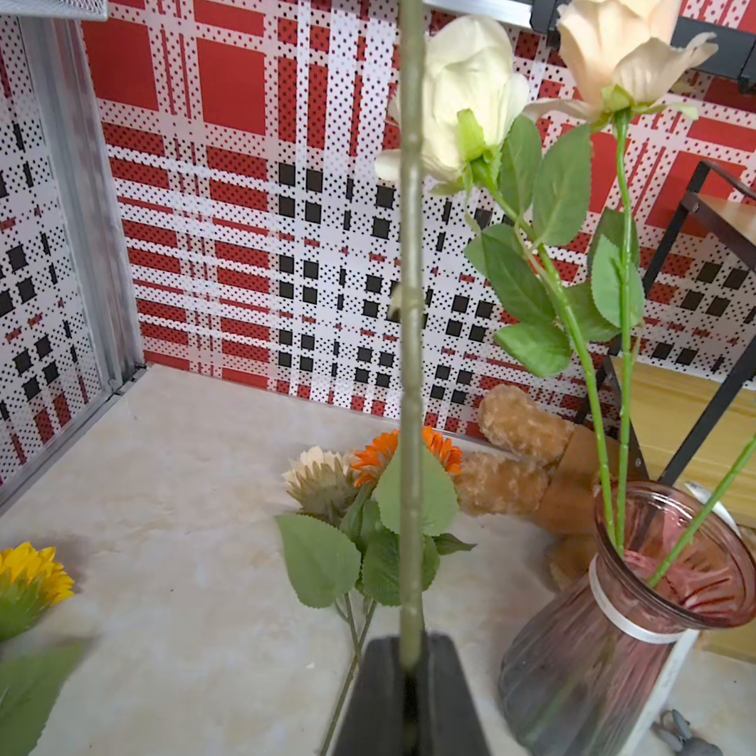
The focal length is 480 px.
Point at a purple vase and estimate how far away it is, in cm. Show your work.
Location: (602, 671)
Edges: (527, 751), (722, 509)
Apparent size = sqrt((722 - 527)**2 + (751 - 509)**2) = 311 px
Actual size ~ 22.5 cm
Depth = focal length * actual size / apparent size = 480 * 22.5 / 311 = 34.7 cm
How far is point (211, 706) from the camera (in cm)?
37.0
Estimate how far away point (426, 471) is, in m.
0.433
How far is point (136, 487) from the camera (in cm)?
50.7
